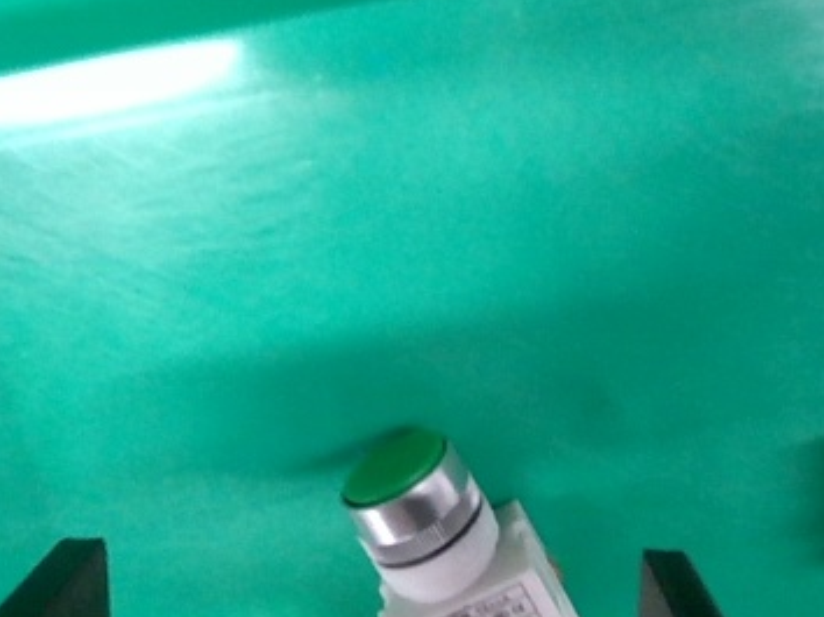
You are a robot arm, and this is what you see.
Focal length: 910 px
<question>how far sideways is the green button at pixel x=459, y=587 from the tool tip
Reply in plain English.</question>
<answer>The sideways correction needed to align the end effector with the green button at pixel x=459, y=587 is 1.6 centimeters to the right.</answer>
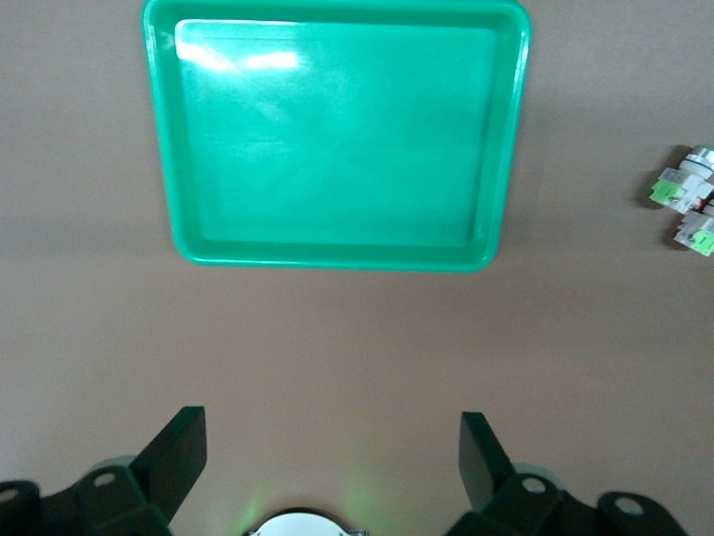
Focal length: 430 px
<question>how far sideways is the green buttons from the tool tip
Reply in plain English.</question>
<answer>The sideways correction needed to align the end effector with the green buttons is 32.1 centimeters to the right.</answer>
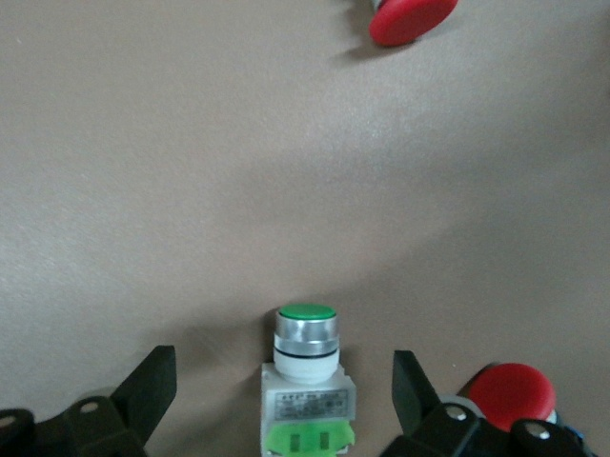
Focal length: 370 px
<question>how far sideways is the green button at pixel x=307, y=381 from the tool tip
Reply in plain English.</question>
<answer>The sideways correction needed to align the end effector with the green button at pixel x=307, y=381 is 1.0 centimeters to the right.</answer>
